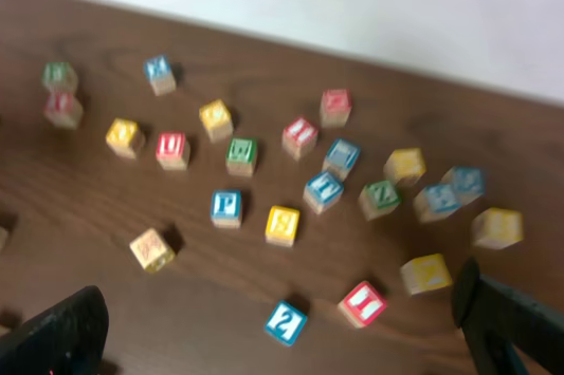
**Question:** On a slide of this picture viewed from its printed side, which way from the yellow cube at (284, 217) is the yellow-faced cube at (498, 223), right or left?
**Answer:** Right

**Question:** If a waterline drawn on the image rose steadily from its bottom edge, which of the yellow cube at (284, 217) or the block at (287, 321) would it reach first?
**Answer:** The block

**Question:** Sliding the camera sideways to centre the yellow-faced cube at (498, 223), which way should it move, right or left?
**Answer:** Right

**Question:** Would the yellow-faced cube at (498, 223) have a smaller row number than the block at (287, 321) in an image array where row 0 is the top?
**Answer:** Yes

